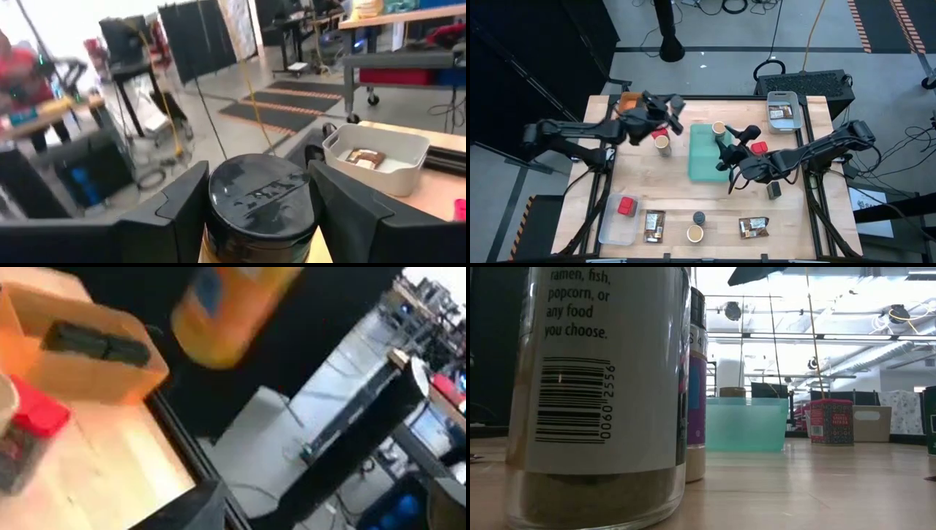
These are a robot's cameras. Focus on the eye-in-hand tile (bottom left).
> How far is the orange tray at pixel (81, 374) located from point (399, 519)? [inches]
83.7
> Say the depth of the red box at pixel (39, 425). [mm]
383
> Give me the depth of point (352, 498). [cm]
270.7
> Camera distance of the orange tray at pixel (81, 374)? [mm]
535
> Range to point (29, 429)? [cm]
38.0
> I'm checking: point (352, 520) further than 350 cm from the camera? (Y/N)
N
